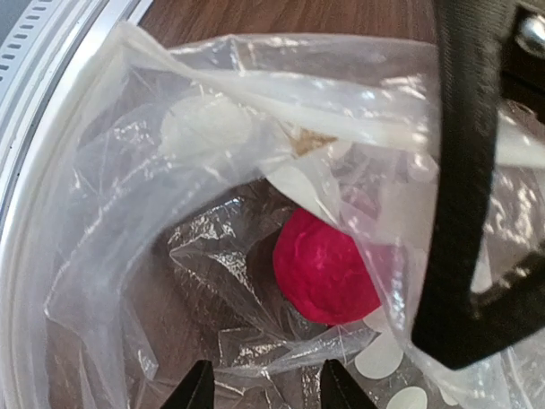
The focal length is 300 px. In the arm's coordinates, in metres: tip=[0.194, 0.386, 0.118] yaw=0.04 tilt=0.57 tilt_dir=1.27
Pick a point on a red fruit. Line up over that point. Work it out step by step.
Red fruit: pixel (325, 265)
Where the gripper would land: (233, 315)
Gap right in the picture ≈ 0.042 m
Gap up in the picture ≈ 0.034 m
Picture right, in the arm's axes = (cos(yaw), sin(yaw)) = (cos(0.04), sin(0.04)) = (0.999, 0.040)
Picture up, in the arm's axes = (-sin(yaw), cos(yaw)) = (-0.040, 0.999)
Move = gap right · picture right + gap up · picture up = 0.042 · (0.999, 0.040) + 0.034 · (-0.040, 0.999) = (0.041, 0.036) m
Goal = tip + move = (0.194, 0.386) + (0.041, 0.036) = (0.235, 0.422) m
Length of the move = √(0.041² + 0.036²) = 0.055 m
Lined up before the move (within 0.02 m)? 0.055 ≥ 0.02, so no
